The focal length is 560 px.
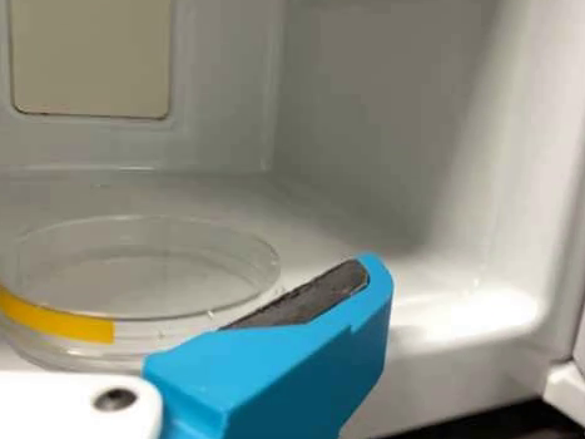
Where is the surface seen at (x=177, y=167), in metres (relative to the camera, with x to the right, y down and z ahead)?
(-0.075, -0.034, 0.364)

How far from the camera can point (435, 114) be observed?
0.245 meters

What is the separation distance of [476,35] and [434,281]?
0.098 meters

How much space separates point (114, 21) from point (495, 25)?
0.211 metres

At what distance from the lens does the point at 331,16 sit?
31.3cm

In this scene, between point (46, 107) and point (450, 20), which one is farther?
point (46, 107)

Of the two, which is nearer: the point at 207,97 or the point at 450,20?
the point at 450,20

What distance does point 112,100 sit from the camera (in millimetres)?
338

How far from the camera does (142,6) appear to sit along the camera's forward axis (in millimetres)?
320

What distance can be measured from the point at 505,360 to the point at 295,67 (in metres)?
0.222

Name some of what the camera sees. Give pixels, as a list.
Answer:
- dish [54, 315]

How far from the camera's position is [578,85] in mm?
183

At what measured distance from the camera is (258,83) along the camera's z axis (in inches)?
14.18

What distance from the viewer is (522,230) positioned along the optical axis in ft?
0.672

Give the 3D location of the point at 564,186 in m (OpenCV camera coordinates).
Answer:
(0.091, -0.011, 0.190)

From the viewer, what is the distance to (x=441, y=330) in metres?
0.190

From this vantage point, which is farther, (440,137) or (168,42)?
(168,42)

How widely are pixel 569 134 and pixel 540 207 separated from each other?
2.7cm
